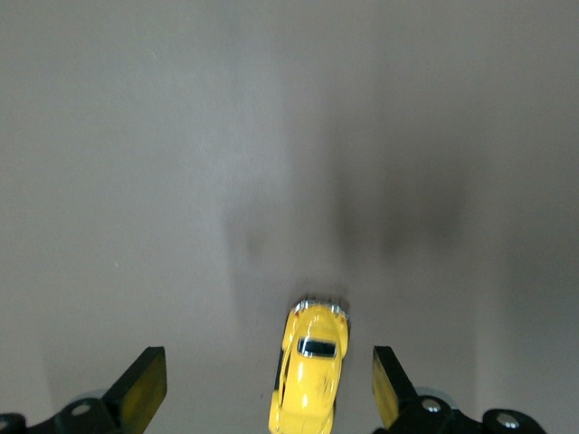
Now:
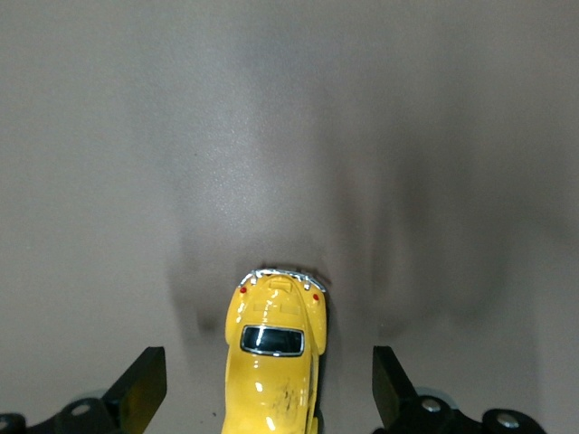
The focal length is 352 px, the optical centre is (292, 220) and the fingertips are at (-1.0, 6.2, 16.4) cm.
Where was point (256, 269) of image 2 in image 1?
[303, 300]
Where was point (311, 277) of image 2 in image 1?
[338, 305]
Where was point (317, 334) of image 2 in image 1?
[342, 344]
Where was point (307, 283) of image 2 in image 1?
[336, 312]
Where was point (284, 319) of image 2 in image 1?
[323, 334]
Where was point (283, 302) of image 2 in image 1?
[322, 323]
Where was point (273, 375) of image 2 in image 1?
[316, 370]
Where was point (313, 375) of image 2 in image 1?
[339, 371]
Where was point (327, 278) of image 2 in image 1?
[348, 306]
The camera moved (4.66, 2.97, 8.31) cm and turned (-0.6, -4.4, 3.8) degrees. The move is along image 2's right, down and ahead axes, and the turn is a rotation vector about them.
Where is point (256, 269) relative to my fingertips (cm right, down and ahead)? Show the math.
In image 1: (303, 300)
Lens distortion: small
With the camera's turn undone = (303, 300) rotated by (0.6, 4.4, -3.8) degrees = (335, 295)
Shift in x = 335 - 256 = 79 px
Pixels from centre = 335 - 292 = 43 px
Depth = (focal length * move right - pixels from centre * move ahead) / shift = (352 * 4.66 - 43 * 8.31) / 79 = (1640.32 - 357.33) / 79 = 1282.99 / 79 = 16.2 cm
Right of the camera = (x - centre x) * depth / focal length = (256 - 292) * 16.2 / 352 = -1.7 cm
Down from the camera = (y - centre y) * depth / focal length = (269 - 220) * 16.2 / 352 = 2.3 cm
Offset = (right, down, depth) - fingertips = (-1.7, 2.3, 16.2) - (-1.0, 6.2, 16.4) = (-0.7, -3.9, -0.2) cm
Between the fingers? no
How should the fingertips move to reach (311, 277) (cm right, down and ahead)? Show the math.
In image 1: (338, 305)
Lens distortion: small
With the camera's turn undone = (338, 305) rotated by (0.6, 4.4, -3.8) degrees = (371, 298)
Shift in x = 371 - 311 = 60 px
Pixels from centre = 371 - 292 = 79 px
Depth = (focal length * move right - pixels from centre * move ahead) / shift = (352 * 4.66 - 79 * 8.31) / 60 = (1640.32 - 656.49) / 60 = 983.83 / 60 = 16.4 cm
Right of the camera = (x - centre x) * depth / focal length = (311 - 292) * 16.4 / 352 = 0.9 cm
Down from the camera = (y - centre y) * depth / focal length = (277 - 220) * 16.4 / 352 = 2.7 cm
Offset = (right, down, depth) - fingertips = (0.9, 2.7, 16.4) - (-1.0, 6.2, 16.4) = (1.9, -3.5, 0.0) cm
Between the fingers? no
